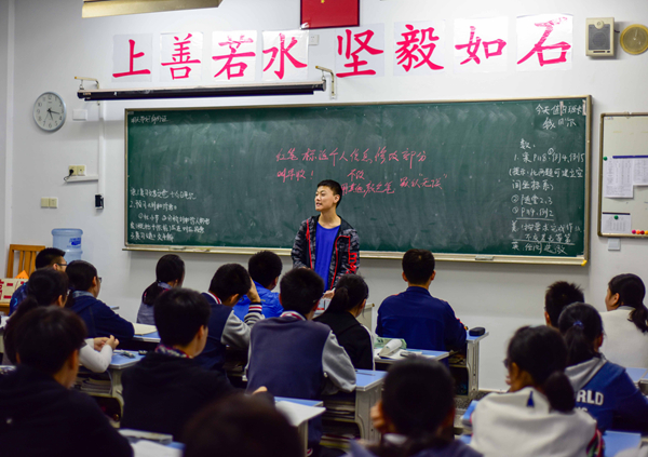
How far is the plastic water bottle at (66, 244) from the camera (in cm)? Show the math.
Opposite edges: (67, 228), (67, 262)
True size ≈ 30.0 cm
Apparent size = 262 − 228 = 34 px
Focal length ≈ 600 px
Depth = focal length × true size / apparent size = 600 × 30.0 / 34 = 529.4 cm
